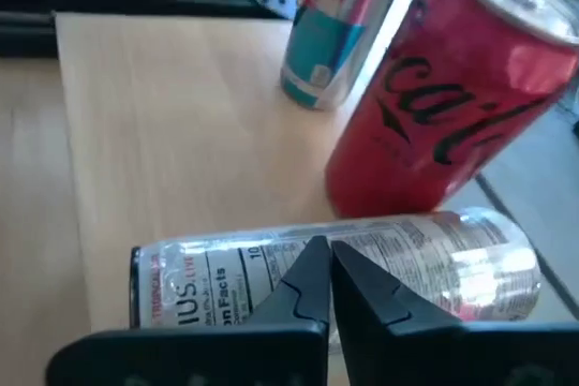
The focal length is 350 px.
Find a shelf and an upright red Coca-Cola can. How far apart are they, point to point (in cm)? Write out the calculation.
Shelf: pixel (168, 139), depth ≈ 19.4 cm
Upright red Coca-Cola can: pixel (453, 113), depth ≈ 12.0 cm
Offset in the image plane ≈ 12.7 cm
Depth offset = 19.4 - 12.0 = 7.4 cm
Straight-line distance = sqrt(offset in the image plane^2 + depth offset^2) = sqrt(12.7^2 + 7.4^2) = 14.7 cm
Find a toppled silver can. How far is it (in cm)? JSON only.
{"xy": [399, 255], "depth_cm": 12.2}
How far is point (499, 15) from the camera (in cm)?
10.2
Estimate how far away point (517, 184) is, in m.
1.776
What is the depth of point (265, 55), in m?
0.263
